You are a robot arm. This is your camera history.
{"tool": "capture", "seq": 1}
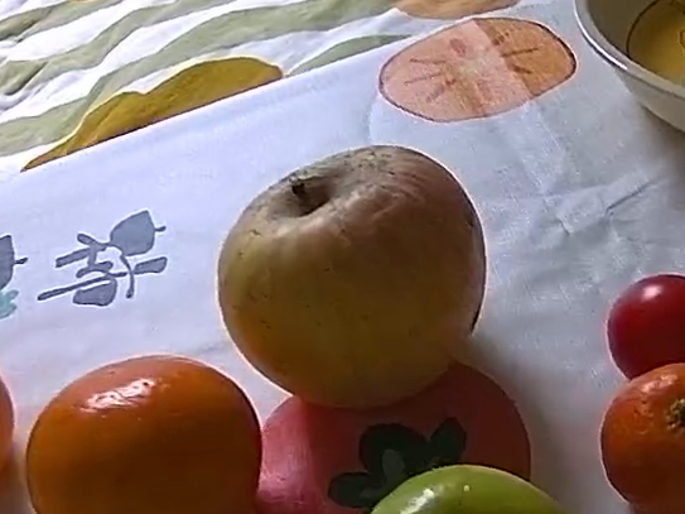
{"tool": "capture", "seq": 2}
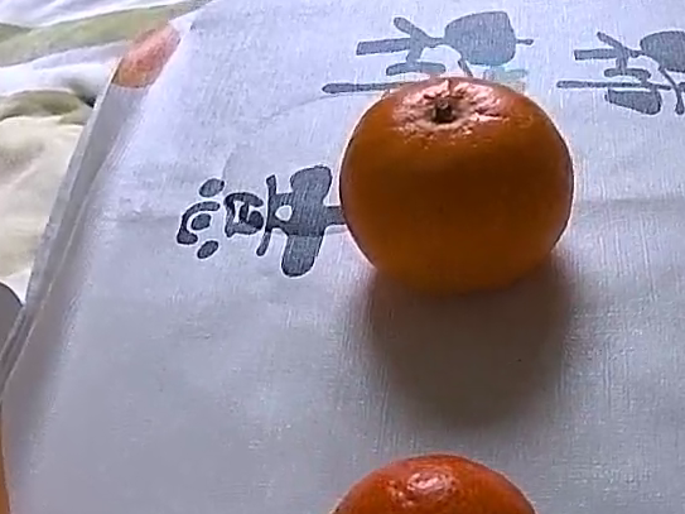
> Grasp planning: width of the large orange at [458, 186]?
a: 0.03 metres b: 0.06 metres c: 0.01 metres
b: 0.06 metres
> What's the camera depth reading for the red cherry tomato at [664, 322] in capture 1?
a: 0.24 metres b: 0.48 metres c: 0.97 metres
a: 0.24 metres
